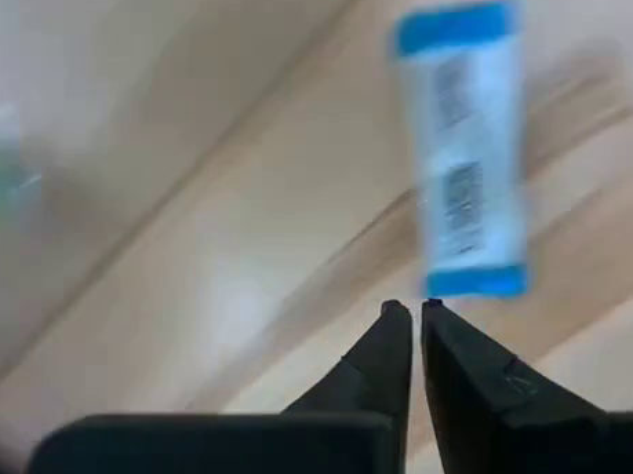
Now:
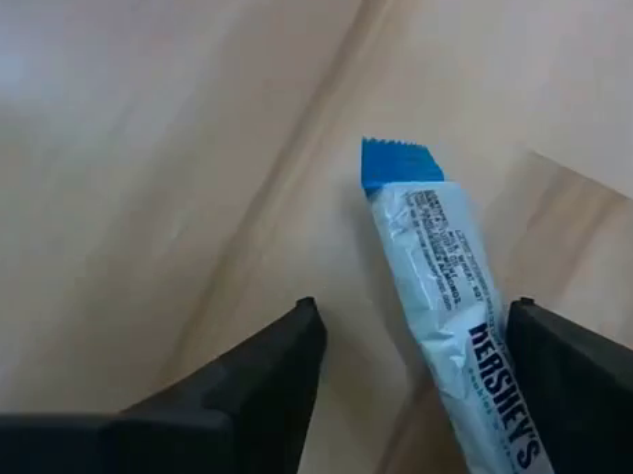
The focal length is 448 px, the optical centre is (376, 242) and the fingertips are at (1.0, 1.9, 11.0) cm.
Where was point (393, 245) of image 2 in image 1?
[420, 105]
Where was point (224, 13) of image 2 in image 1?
out of view
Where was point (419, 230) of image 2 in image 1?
[441, 97]
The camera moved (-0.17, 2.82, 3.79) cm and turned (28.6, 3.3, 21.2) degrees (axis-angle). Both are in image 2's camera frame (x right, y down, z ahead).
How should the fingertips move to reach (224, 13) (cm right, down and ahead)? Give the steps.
Same point in image 1: out of view, so can't triangulate
Estimated depth: about 12.4 cm
Right of the camera = (x - centre x) * depth / focal length = (224 - 376) * 12.4 / 448 = -4.2 cm
Down from the camera = (y - centre y) * depth / focal length = (13 - 242) * 12.4 / 448 = -6.3 cm
Offset = (right, down, depth) - fingertips = (-4.2, -6.3, 12.4) - (1.0, 1.9, 11.0) = (-5.2, -8.2, 1.4) cm
Between the fingers? no
